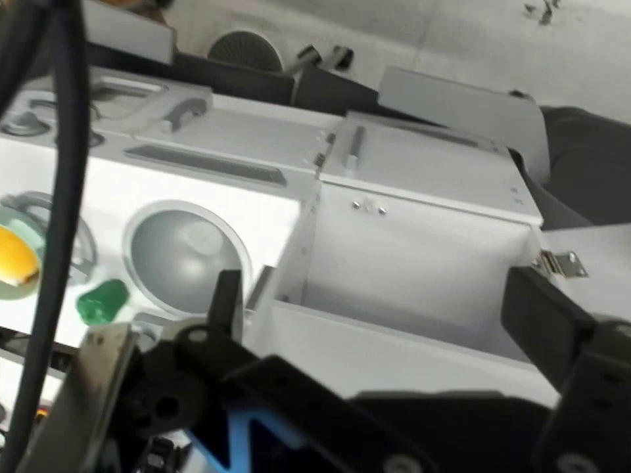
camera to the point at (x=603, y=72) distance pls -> Depth: 1.21 m.
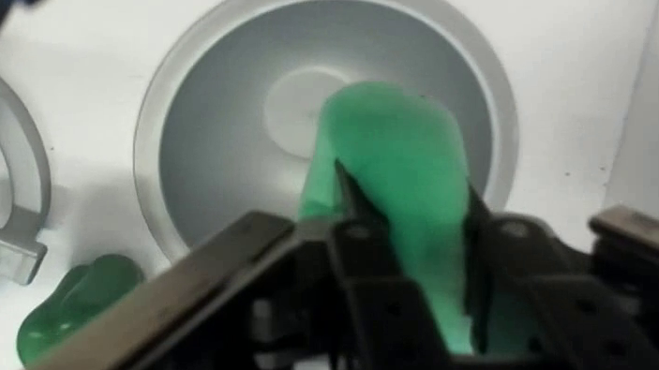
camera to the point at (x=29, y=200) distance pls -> Depth: 0.27 m.
